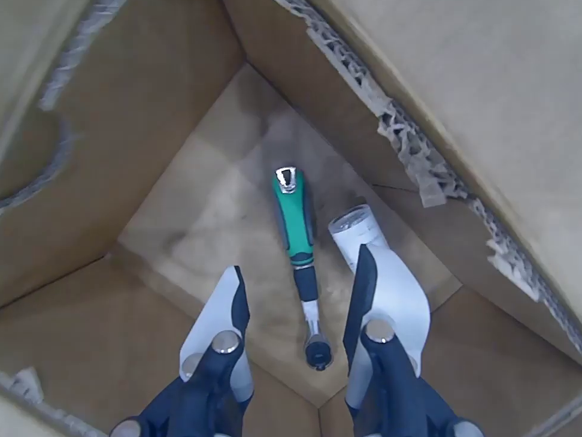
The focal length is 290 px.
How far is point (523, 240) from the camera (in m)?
0.12
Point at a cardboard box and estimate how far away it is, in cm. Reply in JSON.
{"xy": [475, 89], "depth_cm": 10.1}
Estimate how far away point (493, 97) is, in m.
0.10
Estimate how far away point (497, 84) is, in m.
0.10
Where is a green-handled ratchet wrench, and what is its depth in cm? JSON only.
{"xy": [295, 220], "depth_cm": 25.0}
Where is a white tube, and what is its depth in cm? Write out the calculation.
Pixel: (352, 227)
Opposite edges: (338, 249), (378, 225)
Apparent size = √((378 − 338)² + (249 − 225)²) = 47 px
True size ≈ 3.7 cm
Depth = focal length × true size / apparent size = 290 × 3.7 / 47 = 22.8 cm
